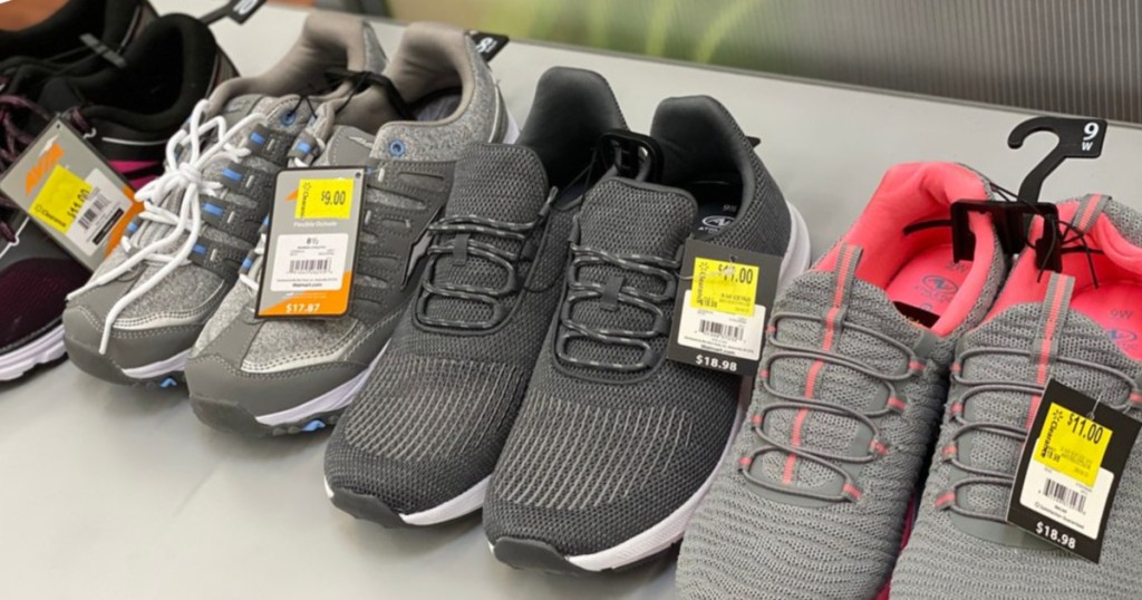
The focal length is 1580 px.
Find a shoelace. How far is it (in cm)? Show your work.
Position in the image: (189, 205)
Opposite edges: (99, 352), (223, 119)
Size in the image = sqrt((223 - 99)^2 + (352 - 119)^2) = 264 px
True size: about 16.3 cm
Distance from the camera = focal length * true size / size in the image = 1580 * 16.3 / 264 = 97.6 cm
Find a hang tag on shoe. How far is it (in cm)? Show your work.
Position in the image: (312, 243)
Opposite edges: (293, 318), (330, 168)
Size in the image = sqrt((330 - 293)^2 + (318 - 168)^2) = 154 px
True size: about 9.0 cm
Distance from the camera = focal length * true size / size in the image = 1580 * 9.0 / 154 = 92.3 cm
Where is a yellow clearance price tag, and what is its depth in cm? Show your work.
Position in the image: (1073, 445)
Opposite edges: (1045, 418), (1097, 468)
Size in the image = sqrt((1097 - 1045)^2 + (468 - 418)^2) = 72 px
True size: about 3.2 cm
Distance from the camera = focal length * true size / size in the image = 1580 * 3.2 / 72 = 70.2 cm
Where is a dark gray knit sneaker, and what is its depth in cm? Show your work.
Position in the image: (615, 368)
Opposite edges: (557, 570), (720, 107)
Size in the image = sqrt((720 - 557)^2 + (570 - 107)^2) = 491 px
True size: about 25.4 cm
Distance from the camera = focal length * true size / size in the image = 1580 * 25.4 / 491 = 81.7 cm
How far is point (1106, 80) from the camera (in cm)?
97.1
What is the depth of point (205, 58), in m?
1.069
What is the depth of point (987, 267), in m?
0.761
